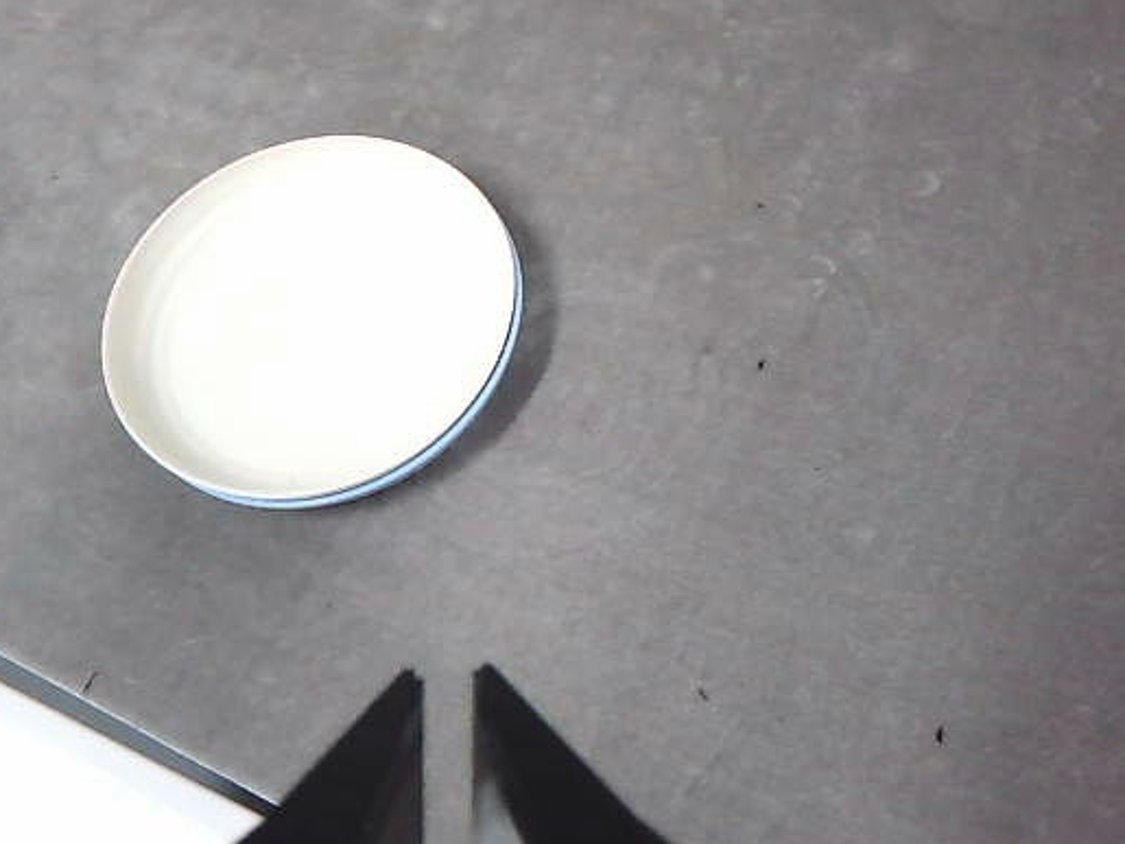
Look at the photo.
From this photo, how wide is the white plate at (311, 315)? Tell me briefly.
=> The breadth of the white plate at (311, 315) is about 19.7 centimeters.
